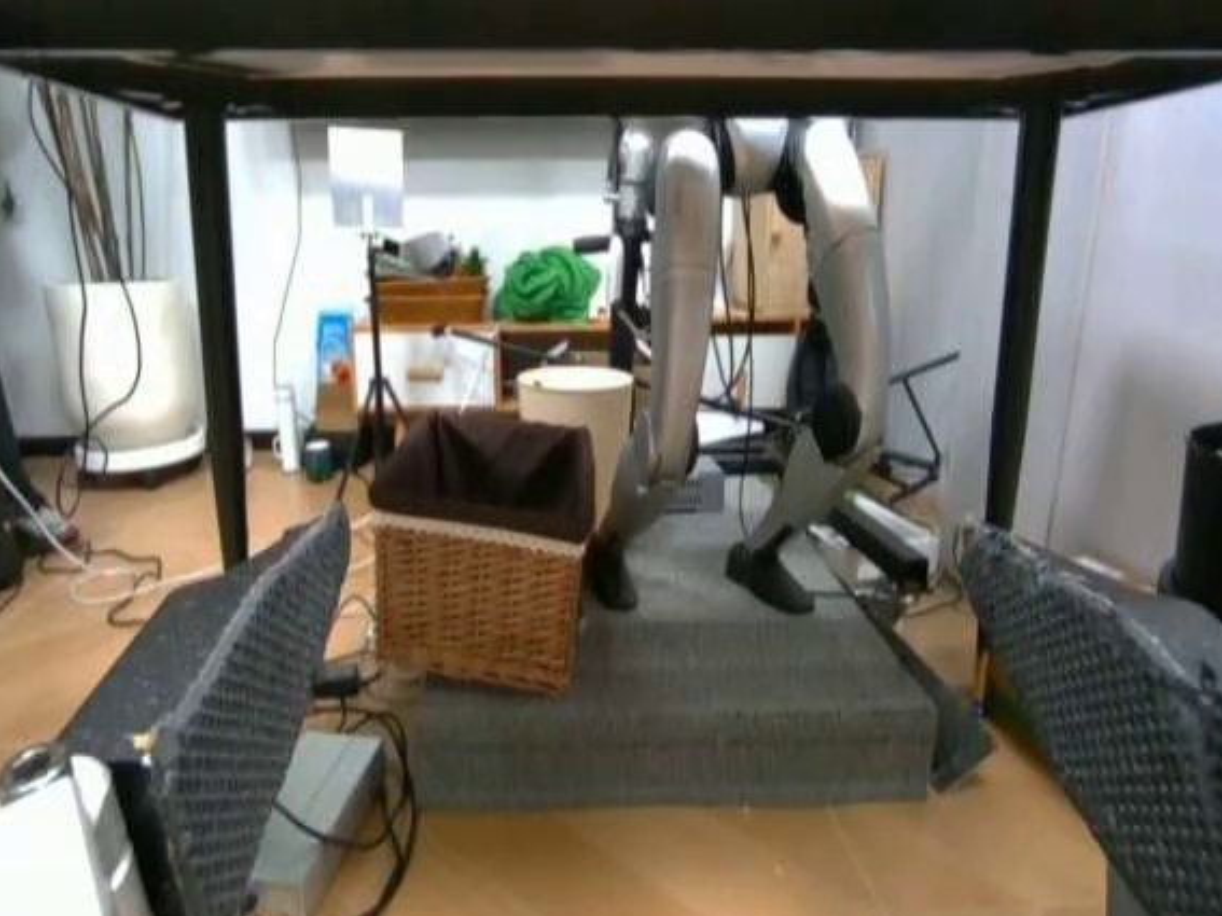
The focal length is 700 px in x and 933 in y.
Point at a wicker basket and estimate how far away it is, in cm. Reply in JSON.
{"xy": [479, 602], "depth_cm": 101.5}
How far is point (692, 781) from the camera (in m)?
1.02
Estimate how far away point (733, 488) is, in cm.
185.1
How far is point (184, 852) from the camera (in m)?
0.07
